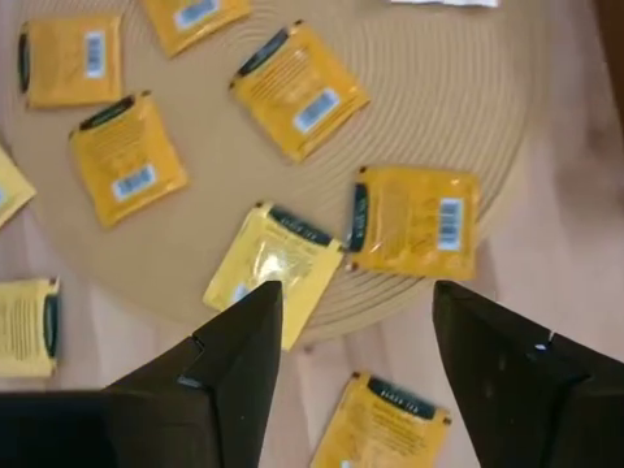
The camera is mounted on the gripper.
[request] am i right that pixel (584, 115) is further from camera than pixel (74, 155)
Return JSON.
[reply] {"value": false}
[request] am i right that pixel (246, 268) is further from camera than pixel (259, 415)
Return JSON.
[reply] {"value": true}
[request] am i right that pixel (572, 319) is further from camera than pixel (39, 226)
Return JSON.
[reply] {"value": false}
[request] Next, the distance between pixel (584, 115) and pixel (329, 328). Answer in inches. Return JSON.
[reply] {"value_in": 8}
[request] Depth estimate for pixel (329, 328), please. Answer in inches. Return JSON.
[reply] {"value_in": 11}
[request] Let me check the distance from pixel (246, 268) to pixel (39, 226). Answer in inches. Return JSON.
[reply] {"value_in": 6}
[request] Using depth, how far is pixel (572, 319) from pixel (259, 415) (inches)? Return JSON.
[reply] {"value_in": 9}
